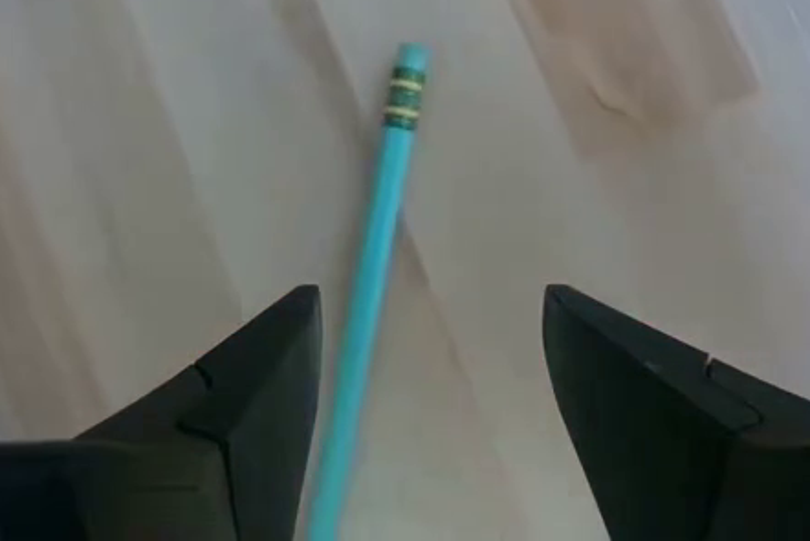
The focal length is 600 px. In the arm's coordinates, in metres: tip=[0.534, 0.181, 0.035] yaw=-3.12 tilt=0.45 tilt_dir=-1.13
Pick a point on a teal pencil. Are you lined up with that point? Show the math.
Teal pencil: pixel (371, 274)
Spot straight below the gripper: (460, 290)
Error right in the image ≈ -0.021 m
Error up in the image ≈ 0.003 m
Image right, in the arm's axes = (cos(yaw), sin(yaw)) = (cos(-3.12), sin(-3.12)) = (-1.000, -0.022)
Image up, in the arm's axes = (-sin(yaw), cos(yaw)) = (0.022, -1.000)
Move = error right × image right + error up × image up = -0.021 × (-1.000, -0.022) + 0.003 × (0.022, -1.000) = (0.021, -0.003) m
Target = tip + move = (0.534, 0.181) + (0.021, -0.003) = (0.555, 0.178) m
Length of the move = √(0.021² + (-0.003)²) = 0.021 m
Lined up (within 0.02 m)? 0.021 ≥ 0.02, so no
